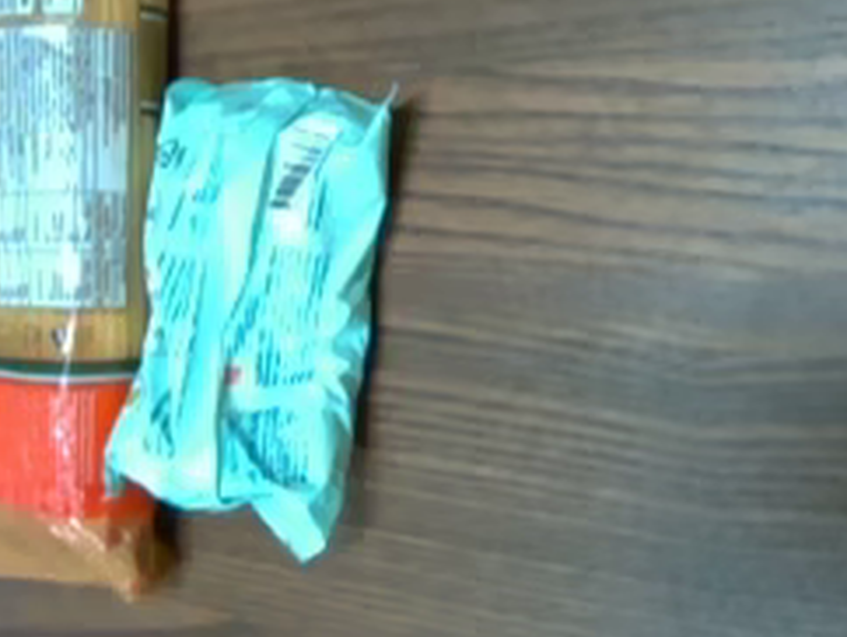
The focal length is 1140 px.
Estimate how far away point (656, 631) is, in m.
0.291
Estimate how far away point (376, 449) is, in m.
0.323
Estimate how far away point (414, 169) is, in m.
0.319
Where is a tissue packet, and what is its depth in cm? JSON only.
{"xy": [271, 187], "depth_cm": 30.9}
